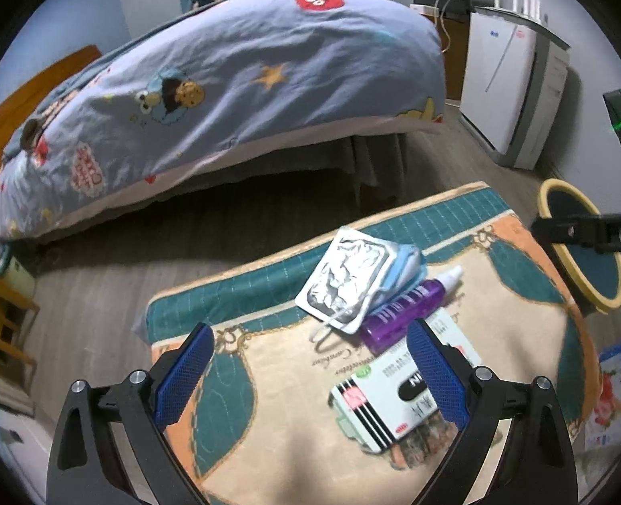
The silver foil wrapper located at 345,279 is how far from point 380,333?
Answer:
Straight line: 6.0 cm.
Would you say the blue face mask located at 407,263 lies more than 40 cm from where the camera is? (Y/N)
Answer:
N
Estimate the camera's range to the patterned cloth-covered table located at 291,412.
Answer:
Estimated at 18.4 cm.
Which one is deeper in the image, the purple spray bottle located at 407,308 or the blue cartoon quilt located at 231,83?
Answer:
The farther one is the blue cartoon quilt.
depth check: point 322,196 beyond point 457,314? (Y/N)
Answer:
Y
What depth does the camera see the silver foil wrapper located at 345,279 at?
Answer:
22.4 cm.
Which one is more distant from the lens: point 380,333 or point 328,83?
Answer:
Point 328,83, by depth.
Estimate depth: point 156,339.
Answer:
23.0 cm, roughly.
